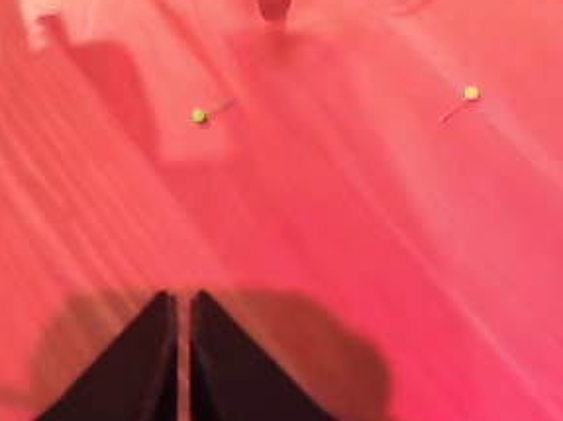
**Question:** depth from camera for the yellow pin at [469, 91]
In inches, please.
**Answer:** Roughly 10.5 in

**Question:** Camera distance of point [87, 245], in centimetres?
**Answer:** Roughly 26.1 cm

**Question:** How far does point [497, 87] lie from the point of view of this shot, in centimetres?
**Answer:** Roughly 26.8 cm

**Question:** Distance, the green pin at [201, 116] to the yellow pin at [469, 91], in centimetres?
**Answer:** Roughly 7.9 cm

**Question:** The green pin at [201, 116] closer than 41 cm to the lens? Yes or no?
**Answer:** Yes

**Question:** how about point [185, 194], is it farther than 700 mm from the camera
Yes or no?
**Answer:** No

